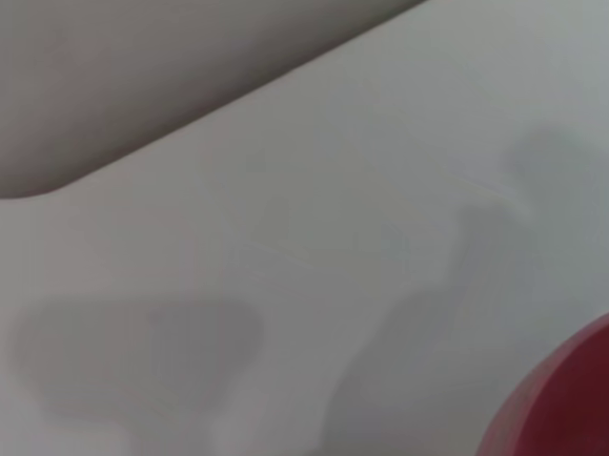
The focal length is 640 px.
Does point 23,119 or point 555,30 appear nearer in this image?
point 23,119

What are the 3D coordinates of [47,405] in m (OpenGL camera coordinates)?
(-0.105, -0.073, -0.266)

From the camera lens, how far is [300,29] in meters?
0.392

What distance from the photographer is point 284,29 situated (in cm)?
38.3

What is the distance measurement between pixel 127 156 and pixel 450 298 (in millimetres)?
180

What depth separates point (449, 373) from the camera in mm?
288

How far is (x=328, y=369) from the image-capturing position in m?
0.284

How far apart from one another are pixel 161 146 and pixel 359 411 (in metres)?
0.169

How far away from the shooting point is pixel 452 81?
0.382 m

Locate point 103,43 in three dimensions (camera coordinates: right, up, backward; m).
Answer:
(-0.095, 0.087, -0.305)

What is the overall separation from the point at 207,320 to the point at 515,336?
143mm

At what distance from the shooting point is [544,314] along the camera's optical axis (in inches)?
12.08

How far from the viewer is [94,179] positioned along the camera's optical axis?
32.6 centimetres

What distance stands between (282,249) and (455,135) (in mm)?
124

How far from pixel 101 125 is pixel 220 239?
95 mm

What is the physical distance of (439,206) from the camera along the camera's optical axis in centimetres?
33.4

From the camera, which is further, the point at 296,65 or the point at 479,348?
the point at 296,65

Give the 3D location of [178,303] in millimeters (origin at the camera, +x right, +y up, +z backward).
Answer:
(-58, -34, -293)

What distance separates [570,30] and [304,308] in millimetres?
264

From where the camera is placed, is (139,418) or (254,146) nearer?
(139,418)

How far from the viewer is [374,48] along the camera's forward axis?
39.0 centimetres
